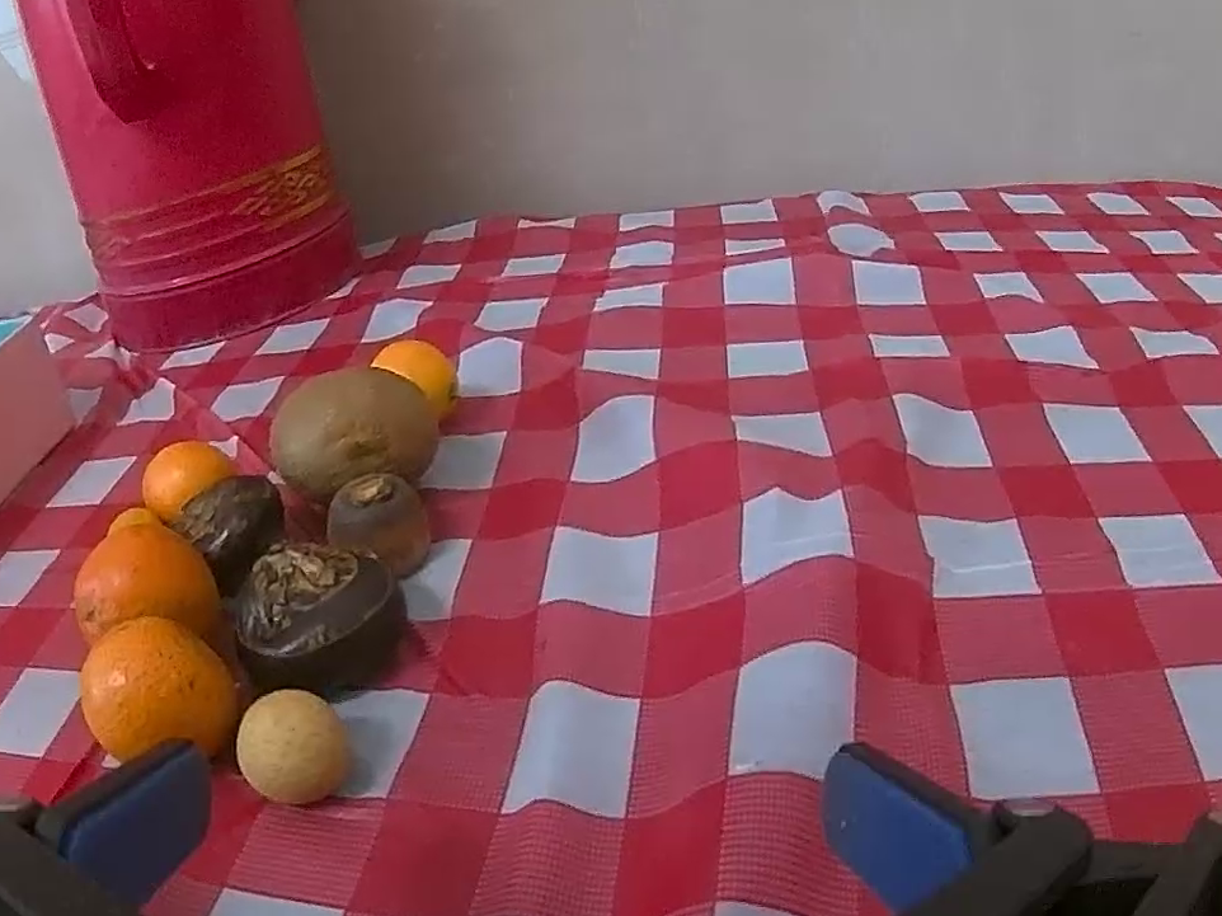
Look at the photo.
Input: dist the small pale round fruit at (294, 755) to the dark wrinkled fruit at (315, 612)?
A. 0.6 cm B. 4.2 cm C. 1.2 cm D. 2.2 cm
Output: B.
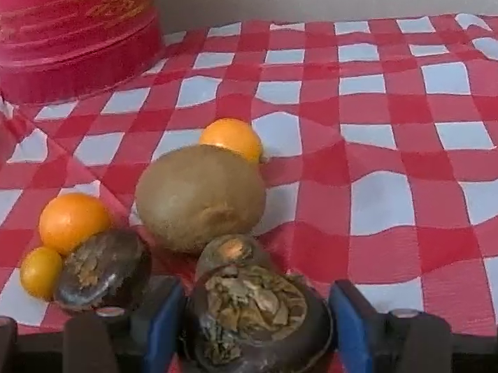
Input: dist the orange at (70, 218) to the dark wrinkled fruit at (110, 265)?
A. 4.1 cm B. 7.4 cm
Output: A.
